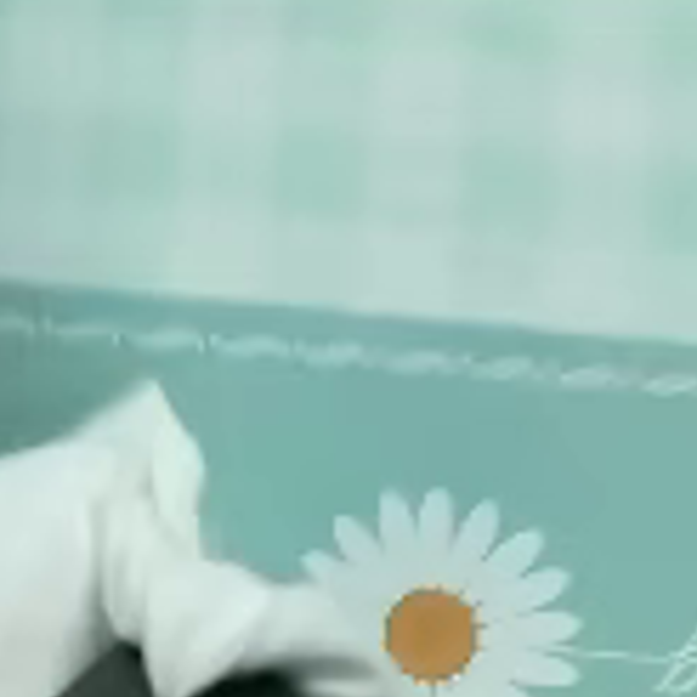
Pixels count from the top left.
### Estimate the true distance between point <501, 490> and point <660, 433>.
approximately 71 mm

### At what distance from the camera does point <303, 229> appear?
approximately 556 mm

### What distance is point <524, 36> from the camera at?
approximately 584 mm

### What's the as-the-crow-flies distance from point <99, 235> to point <303, 229>?
approximately 86 mm

### Is point <99, 235> at less than 900 mm from the camera? Write 1 for yes and 0 for no.
1

### distance camera point <161, 42>
approximately 561 mm

### From where this photo was taken, how far away is point <501, 490>?
approximately 550 mm

